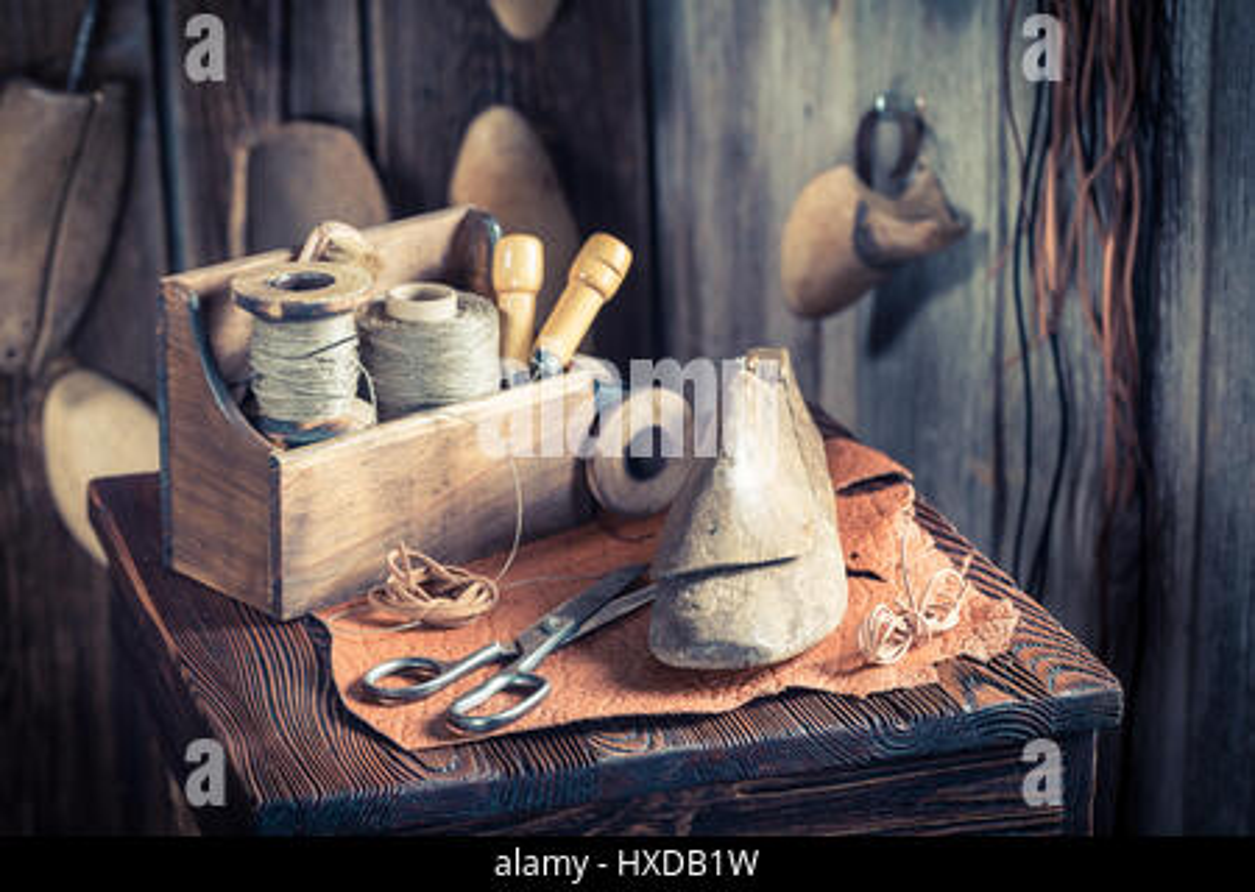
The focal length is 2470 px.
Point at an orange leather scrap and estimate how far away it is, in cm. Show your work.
Pixel: (626, 650)
Edge pixels: (336, 678), (1005, 600)
Apparent size = √((1005 - 336)² + (678 - 600)²) = 674 px
True size ≈ 33.6 cm
Depth = focal length · true size / apparent size = 2470 · 33.6 / 674 = 123.1 cm
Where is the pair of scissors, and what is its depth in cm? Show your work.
Pixel: (514, 656)
Edge pixels: (383, 701), (653, 589)
Apparent size = √((653 - 383)² + (701 - 589)²) = 292 px
True size ≈ 14.5 cm
Depth = focal length · true size / apparent size = 2470 · 14.5 / 292 = 122.7 cm
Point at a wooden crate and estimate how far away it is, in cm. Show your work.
Pixel: (350, 478)
Edge pixels: (165, 483), (589, 411)
Apparent size = √((589 - 165)² + (483 - 411)²) = 430 px
True size ≈ 22.1 cm
Depth = focal length · true size / apparent size = 2470 · 22.1 / 430 = 126.9 cm
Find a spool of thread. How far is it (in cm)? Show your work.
Pixel: (305, 349)
Edge pixels: (299, 263), (310, 441)
Apparent size = √((310 - 299)² + (441 - 263)²) = 178 px
True size ≈ 9.0 cm
Depth = focal length · true size / apparent size = 2470 · 9.0 / 178 = 124.9 cm
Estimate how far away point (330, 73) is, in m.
1.64
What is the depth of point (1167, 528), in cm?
142.4
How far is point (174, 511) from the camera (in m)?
1.31
